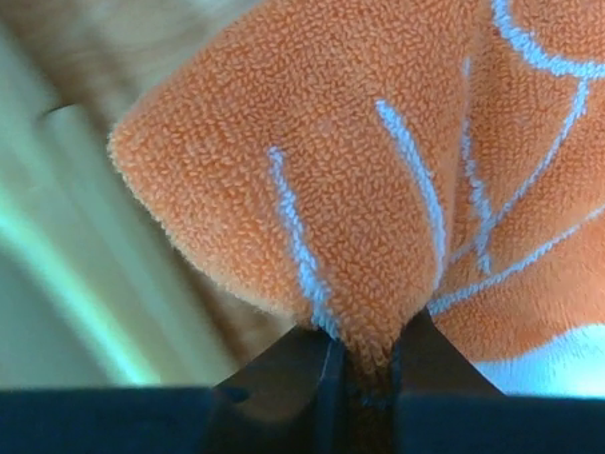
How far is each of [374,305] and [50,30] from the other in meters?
0.197

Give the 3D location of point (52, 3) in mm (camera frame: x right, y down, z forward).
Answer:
(-93, -85, 233)

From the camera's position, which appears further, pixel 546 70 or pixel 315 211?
pixel 546 70

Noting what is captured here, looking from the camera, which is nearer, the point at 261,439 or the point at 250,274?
the point at 261,439

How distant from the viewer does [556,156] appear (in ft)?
0.451

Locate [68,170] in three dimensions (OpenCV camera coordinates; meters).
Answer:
(-0.074, -0.018, 0.199)

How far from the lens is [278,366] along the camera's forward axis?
0.087m

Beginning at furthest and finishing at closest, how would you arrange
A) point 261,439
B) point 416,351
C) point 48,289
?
point 48,289 → point 416,351 → point 261,439

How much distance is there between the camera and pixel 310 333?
10.2 cm

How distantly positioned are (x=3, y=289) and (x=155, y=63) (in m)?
0.098

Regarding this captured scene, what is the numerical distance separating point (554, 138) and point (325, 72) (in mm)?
66

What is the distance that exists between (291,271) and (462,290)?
6.4 cm

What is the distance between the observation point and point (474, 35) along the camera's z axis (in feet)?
0.404

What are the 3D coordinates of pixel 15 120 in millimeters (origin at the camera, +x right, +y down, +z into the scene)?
(-83, -31, 184)

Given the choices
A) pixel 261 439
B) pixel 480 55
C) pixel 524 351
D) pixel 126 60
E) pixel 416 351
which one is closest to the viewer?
pixel 261 439

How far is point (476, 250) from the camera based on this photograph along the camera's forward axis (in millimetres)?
144

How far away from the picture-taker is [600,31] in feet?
0.419

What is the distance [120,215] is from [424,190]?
0.141 m

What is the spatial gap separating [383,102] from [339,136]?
11 millimetres

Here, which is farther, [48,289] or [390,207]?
[48,289]

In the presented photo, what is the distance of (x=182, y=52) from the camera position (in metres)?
0.221

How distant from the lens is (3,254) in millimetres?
177

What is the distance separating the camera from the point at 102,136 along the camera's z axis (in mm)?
251
